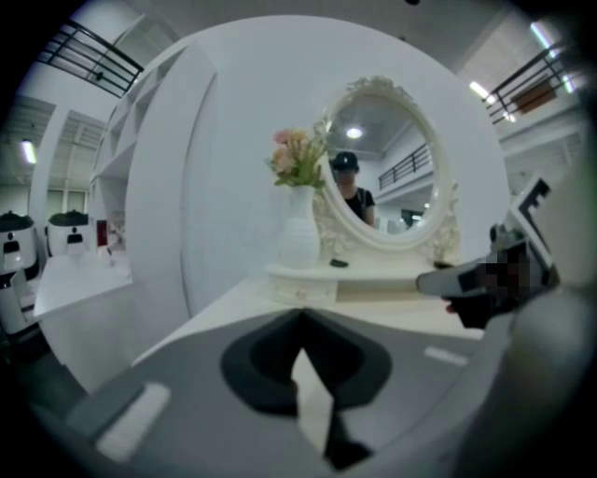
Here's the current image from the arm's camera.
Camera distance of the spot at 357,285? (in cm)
About 40.1 centimetres.

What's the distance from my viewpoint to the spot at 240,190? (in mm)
Its depth is about 478 millimetres.

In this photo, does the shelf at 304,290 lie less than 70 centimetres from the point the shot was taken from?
yep

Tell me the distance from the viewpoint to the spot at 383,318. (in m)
Somewhere near 0.268 metres.

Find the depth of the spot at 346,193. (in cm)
The camera is 42.8 centimetres from the spot at 346,193.

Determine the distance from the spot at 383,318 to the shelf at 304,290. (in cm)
About 19.7 centimetres.

